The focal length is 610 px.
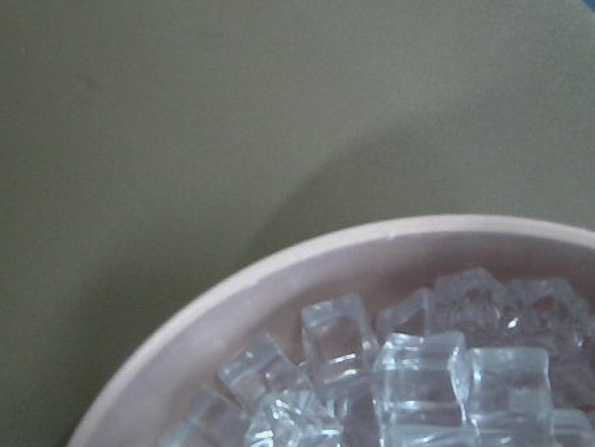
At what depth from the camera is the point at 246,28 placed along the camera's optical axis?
0.228 m

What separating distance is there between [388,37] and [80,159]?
0.410 feet

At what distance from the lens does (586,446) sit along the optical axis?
0.167 meters

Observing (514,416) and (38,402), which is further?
(38,402)

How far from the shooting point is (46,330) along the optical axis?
24.0cm

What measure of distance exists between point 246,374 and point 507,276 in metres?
0.083

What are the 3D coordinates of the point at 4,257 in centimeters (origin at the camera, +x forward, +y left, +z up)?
(24.1, 11.3, -1.3)

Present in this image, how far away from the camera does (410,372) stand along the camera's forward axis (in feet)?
0.565

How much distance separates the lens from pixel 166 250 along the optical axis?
23.4 cm

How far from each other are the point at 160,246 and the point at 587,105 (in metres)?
0.166

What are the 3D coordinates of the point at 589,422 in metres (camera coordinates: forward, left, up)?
(0.172, -0.085, -0.058)

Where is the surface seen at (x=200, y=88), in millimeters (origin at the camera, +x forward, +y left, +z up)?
(231, 36, 51)

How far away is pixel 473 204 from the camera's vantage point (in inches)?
8.73

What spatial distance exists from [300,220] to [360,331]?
0.057 metres

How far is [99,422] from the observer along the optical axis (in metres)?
0.136

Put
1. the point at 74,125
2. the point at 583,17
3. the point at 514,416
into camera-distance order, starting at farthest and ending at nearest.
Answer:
the point at 74,125 → the point at 583,17 → the point at 514,416

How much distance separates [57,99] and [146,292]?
81 millimetres

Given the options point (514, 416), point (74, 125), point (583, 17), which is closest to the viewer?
point (514, 416)

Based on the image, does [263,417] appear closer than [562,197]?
Yes

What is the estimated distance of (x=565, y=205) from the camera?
0.218m

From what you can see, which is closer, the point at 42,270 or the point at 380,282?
the point at 380,282

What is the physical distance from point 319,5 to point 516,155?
0.299 feet

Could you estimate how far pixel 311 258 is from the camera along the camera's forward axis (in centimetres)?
13.2
